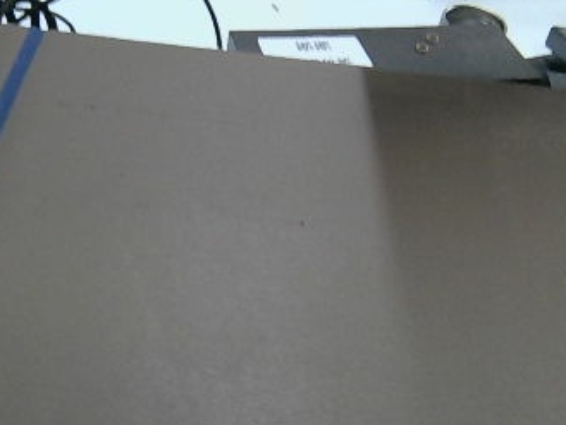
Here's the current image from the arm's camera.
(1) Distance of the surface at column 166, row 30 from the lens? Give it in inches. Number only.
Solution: 29.1
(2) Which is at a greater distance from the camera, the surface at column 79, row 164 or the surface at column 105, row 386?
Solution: surface at column 79, row 164
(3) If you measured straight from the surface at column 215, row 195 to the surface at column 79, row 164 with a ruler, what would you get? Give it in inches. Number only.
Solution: 3.0
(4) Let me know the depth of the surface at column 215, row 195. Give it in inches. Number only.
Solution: 16.8
